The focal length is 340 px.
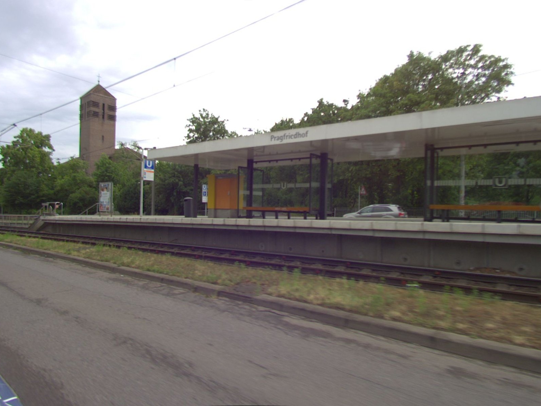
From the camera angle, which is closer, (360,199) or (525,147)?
(525,147)

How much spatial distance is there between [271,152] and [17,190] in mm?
67269

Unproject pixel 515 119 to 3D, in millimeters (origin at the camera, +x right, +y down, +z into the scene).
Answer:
(5386, -1790, 7776)

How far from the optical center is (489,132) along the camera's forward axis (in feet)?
30.0

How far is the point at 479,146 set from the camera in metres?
10.1

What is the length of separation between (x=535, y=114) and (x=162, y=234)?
1350 centimetres

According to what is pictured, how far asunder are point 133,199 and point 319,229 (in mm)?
46031

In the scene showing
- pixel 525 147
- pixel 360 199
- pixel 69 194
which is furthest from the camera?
pixel 69 194

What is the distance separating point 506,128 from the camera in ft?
28.3

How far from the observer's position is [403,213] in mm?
23319

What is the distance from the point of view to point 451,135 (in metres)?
10.5

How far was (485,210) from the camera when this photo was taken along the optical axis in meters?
9.88

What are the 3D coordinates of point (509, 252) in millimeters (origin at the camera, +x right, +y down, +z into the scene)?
(5257, 1065, 7786)

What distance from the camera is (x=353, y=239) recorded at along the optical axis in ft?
32.6

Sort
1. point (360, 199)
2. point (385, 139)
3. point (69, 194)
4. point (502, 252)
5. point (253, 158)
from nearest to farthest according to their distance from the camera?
point (502, 252) → point (385, 139) → point (253, 158) → point (360, 199) → point (69, 194)

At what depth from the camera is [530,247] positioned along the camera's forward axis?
7596mm

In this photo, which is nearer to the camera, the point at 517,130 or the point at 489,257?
the point at 489,257

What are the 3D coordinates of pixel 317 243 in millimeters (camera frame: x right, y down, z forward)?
(1445, 1231, 10613)

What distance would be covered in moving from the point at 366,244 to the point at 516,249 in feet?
10.9

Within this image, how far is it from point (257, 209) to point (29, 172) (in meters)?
70.5

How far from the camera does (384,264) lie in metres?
9.39

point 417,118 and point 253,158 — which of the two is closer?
point 417,118

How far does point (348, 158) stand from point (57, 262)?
1089 cm
